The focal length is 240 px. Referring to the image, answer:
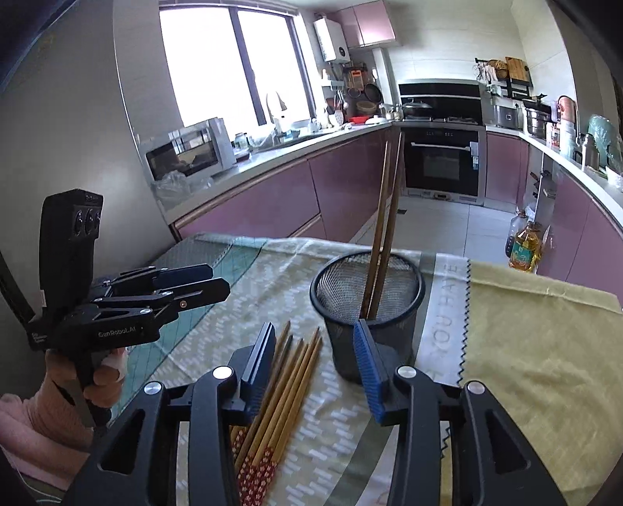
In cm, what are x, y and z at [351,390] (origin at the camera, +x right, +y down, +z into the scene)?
(3.7, 11.5, 20.3)

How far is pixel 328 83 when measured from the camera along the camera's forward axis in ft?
5.831

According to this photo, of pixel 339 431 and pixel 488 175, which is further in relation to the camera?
pixel 488 175

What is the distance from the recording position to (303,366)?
23.5cm

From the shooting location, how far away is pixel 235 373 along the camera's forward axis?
3.07 inches

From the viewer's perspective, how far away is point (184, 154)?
75.2cm

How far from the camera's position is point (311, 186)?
45.76 inches

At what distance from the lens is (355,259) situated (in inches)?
8.40

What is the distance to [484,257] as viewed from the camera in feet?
4.305

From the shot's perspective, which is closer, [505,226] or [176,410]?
[176,410]

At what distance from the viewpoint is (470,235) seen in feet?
5.009

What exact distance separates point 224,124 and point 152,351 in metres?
0.954

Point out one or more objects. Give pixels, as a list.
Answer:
- plain yellow-green cloth (537, 350)
- black mesh holder (368, 308)

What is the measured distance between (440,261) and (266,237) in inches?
31.13

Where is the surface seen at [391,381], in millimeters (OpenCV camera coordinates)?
(28, 41, 77)

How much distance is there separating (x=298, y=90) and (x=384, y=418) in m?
2.488

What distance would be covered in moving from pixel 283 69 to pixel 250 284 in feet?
7.261

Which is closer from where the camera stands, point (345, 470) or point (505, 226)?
point (345, 470)
